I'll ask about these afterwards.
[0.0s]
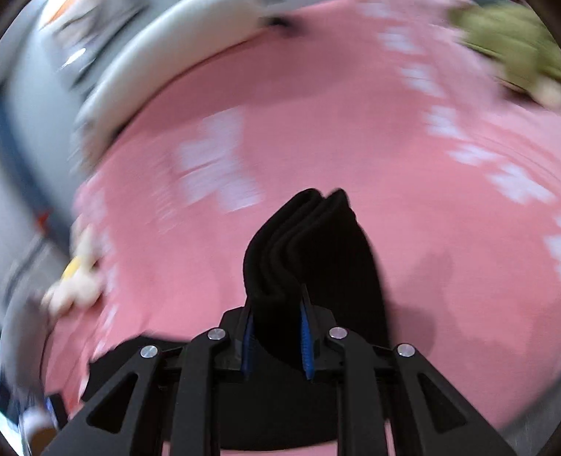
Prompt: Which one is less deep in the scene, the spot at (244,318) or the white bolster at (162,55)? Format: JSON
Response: {"value": "spot at (244,318)"}

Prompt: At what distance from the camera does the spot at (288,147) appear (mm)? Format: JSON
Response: {"value_mm": 470}

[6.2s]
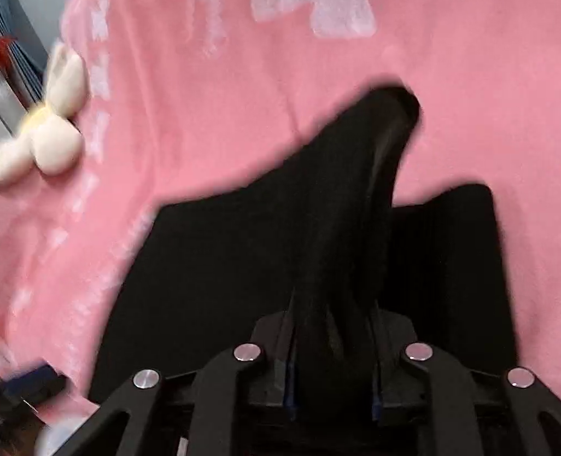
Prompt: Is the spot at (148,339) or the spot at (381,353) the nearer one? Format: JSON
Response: {"value": "spot at (381,353)"}

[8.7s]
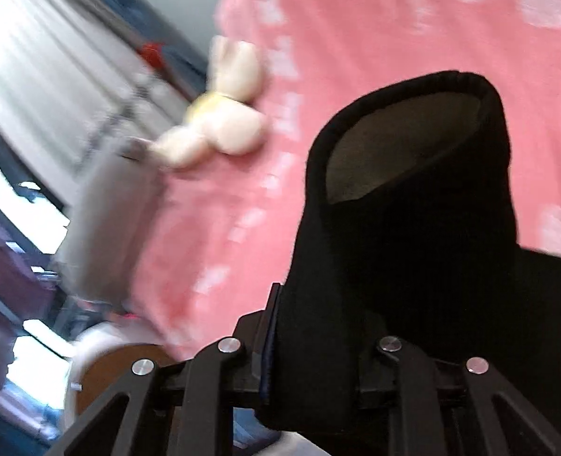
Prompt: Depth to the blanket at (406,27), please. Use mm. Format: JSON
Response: {"value_mm": 371}

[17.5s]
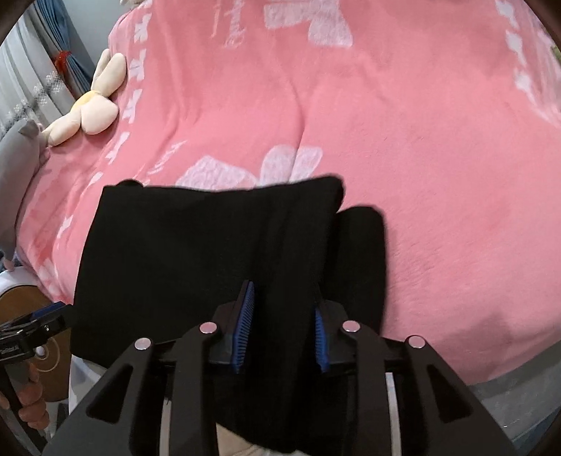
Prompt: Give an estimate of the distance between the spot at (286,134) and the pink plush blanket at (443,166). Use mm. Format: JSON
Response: {"value_mm": 218}

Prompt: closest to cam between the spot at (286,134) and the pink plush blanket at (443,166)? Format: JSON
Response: {"value": "pink plush blanket at (443,166)"}

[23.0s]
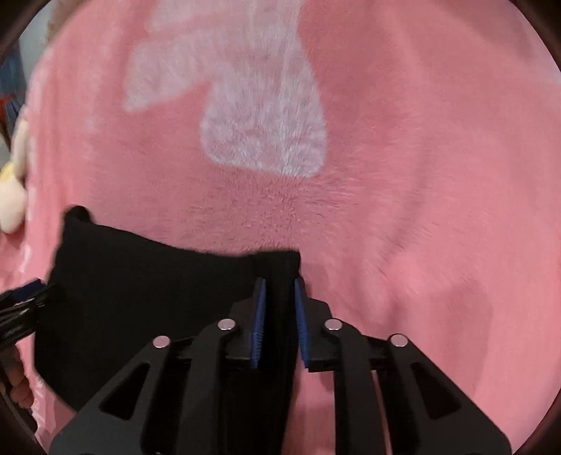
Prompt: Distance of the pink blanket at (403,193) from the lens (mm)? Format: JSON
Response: {"value_mm": 143}

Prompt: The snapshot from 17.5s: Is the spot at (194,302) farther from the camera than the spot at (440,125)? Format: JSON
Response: {"value": false}

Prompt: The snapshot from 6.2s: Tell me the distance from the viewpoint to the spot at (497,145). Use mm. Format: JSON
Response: {"value_mm": 220}

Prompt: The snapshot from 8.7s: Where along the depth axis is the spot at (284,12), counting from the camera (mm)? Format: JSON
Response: {"value_mm": 524}

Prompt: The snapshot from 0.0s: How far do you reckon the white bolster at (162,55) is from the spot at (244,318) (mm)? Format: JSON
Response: {"value_mm": 697}

